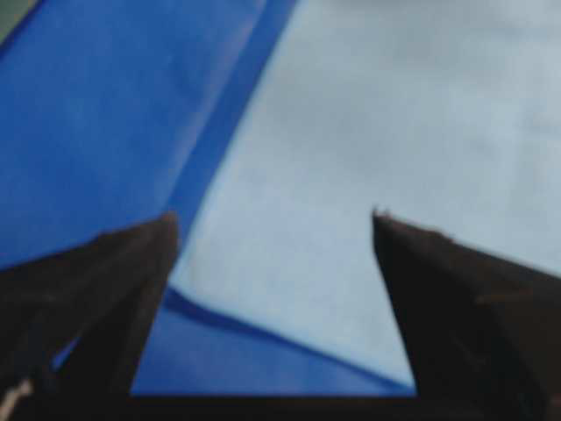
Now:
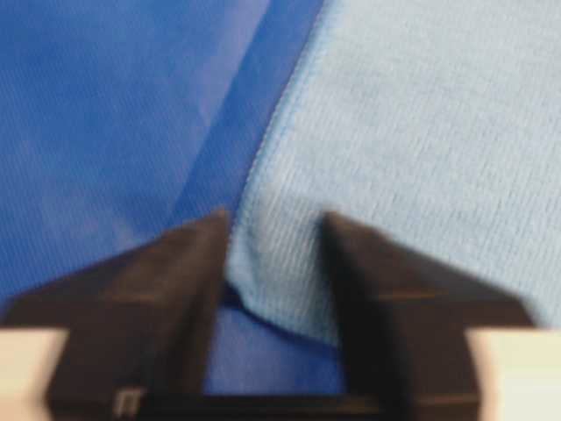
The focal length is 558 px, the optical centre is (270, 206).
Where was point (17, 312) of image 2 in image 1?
on the gripper
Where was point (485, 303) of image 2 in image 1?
on the gripper
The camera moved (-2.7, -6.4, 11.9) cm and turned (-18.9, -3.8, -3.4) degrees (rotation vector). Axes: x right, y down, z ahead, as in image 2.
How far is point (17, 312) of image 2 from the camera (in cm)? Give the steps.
In image 1: it moves with the camera, so can't triangulate
Estimated depth ≈ 9.1 cm
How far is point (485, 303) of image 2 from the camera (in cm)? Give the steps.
In image 1: it moves with the camera, so can't triangulate
Estimated depth ≈ 9.5 cm
